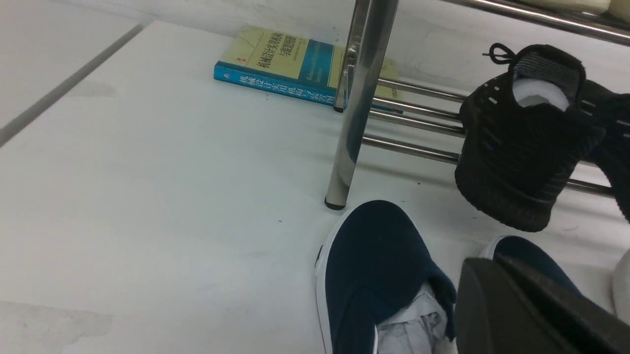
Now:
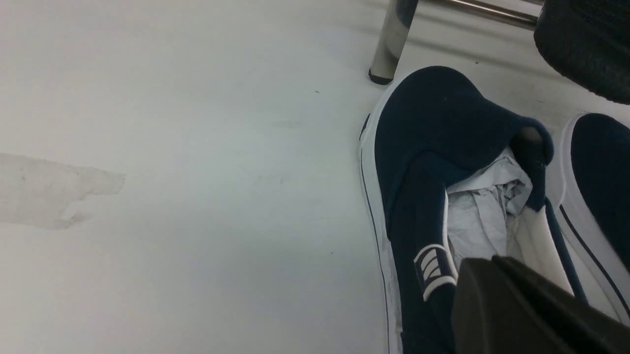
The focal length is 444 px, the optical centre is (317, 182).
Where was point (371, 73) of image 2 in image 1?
[326, 200]
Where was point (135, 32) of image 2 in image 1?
[123, 174]
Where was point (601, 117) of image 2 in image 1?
[518, 239]
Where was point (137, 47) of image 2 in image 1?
[125, 190]
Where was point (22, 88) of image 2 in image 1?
[24, 236]
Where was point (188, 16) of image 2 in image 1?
[170, 155]
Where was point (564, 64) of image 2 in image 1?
[477, 201]
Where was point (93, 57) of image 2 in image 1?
[86, 202]
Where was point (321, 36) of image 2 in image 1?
[284, 166]
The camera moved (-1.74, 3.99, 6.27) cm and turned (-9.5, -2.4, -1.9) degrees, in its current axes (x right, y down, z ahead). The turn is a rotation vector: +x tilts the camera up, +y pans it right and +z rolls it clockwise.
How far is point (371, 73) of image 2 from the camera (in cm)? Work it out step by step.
In image 1: (326, 200)
Lens distortion: small
With the camera's turn undone = (326, 200) rotated by (9.5, 2.4, 1.9) degrees = (345, 127)
Shift in y = 127 − 73 = 54 px
Pixels from centre = 127 − 182 = -55 px
Depth = (focal length × move down − pixels from centre × move ahead) ÷ shift = (444 × 3.99 − (-55) × 6.27) ÷ 54 = (1771.56 − (-344.85)) ÷ 54 = 2116.41 ÷ 54 = 39.2 cm
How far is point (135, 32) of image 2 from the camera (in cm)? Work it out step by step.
In image 1: (123, 174)
Lens distortion: small
With the camera's turn undone = (123, 174) rotated by (9.5, 2.4, 1.9) degrees = (143, 94)
Shift in y = 94 − 32 = 62 px
Pixels from centre = 94 − 182 = -88 px
Depth = (focal length × move down − pixels from centre × move ahead) ÷ shift = (444 × 3.99 − (-88) × 6.27) ÷ 62 = (1771.56 − (-551.76)) ÷ 62 = 2323.32 ÷ 62 = 37.5 cm
